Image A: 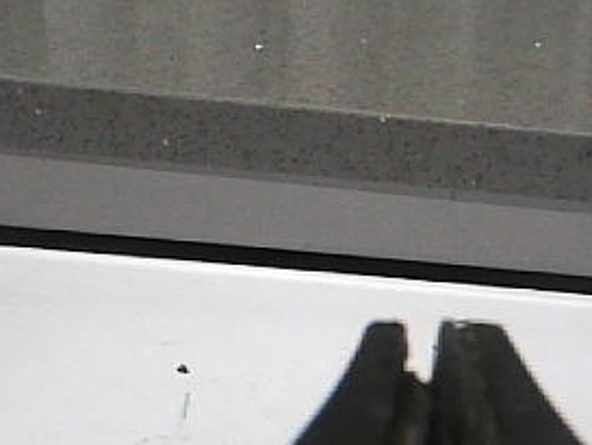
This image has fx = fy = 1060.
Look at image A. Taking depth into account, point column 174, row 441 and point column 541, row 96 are 30 cm apart.
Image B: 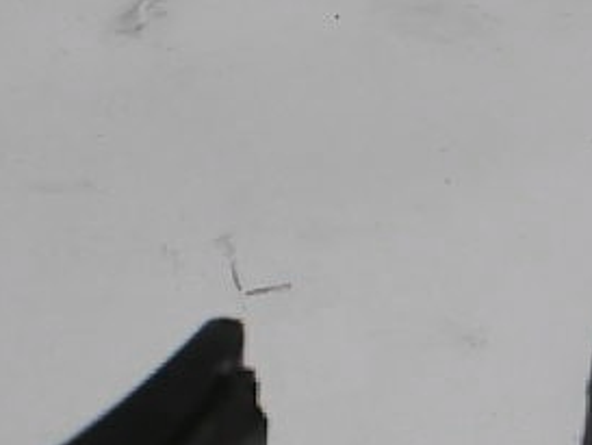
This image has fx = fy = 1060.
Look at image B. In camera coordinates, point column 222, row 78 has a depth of 46 cm.
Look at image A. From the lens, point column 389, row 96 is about 60 cm away.
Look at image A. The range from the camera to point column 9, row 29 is 68 cm.
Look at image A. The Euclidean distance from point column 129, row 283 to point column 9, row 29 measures 20 cm.
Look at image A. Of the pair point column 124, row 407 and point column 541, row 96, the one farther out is point column 541, row 96.
